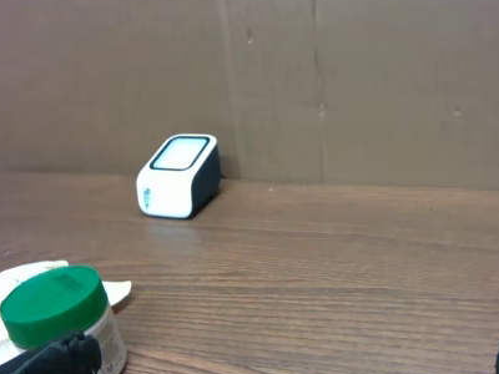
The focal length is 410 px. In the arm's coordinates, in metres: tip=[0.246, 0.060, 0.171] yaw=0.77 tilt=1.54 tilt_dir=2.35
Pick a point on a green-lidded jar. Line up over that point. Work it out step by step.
Green-lidded jar: at (56, 304)
Going straight down, the gripper lands: below the picture
Offset right in the picture ≈ -0.181 m
Offset up in the picture ≈ 0.148 m
Picture right, in the arm's axes = (cos(yaw), sin(yaw)) = (cos(0.77), sin(0.77)) = (0.718, 0.696)
Picture up, in the arm's axes = (-sin(yaw), cos(yaw)) = (-0.696, 0.718)
Move = offset right × picture right + offset up × picture up = -0.181 × (0.718, 0.696) + 0.148 × (-0.696, 0.718) = (-0.233, -0.020) m
New position = tip + move = (0.246, 0.060) + (-0.233, -0.020) = (0.013, 0.040) m
Length of the move = √((-0.233)² + (-0.020)²) = 0.234 m
Already lined up (within 0.02 m)? 0.234 ≥ 0.02, so no
